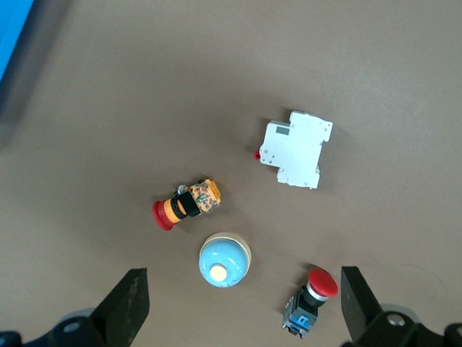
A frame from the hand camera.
With sorted(objs, key=lambda o: -o.x), would the red push button near [310, 298] appear before or after a detection at the image's centre column?
before
Taking the top-left corner as the origin, which would have the minimum y pixel coordinate, the red push button near [310, 298] or the white circuit breaker near [297, 150]?
the white circuit breaker
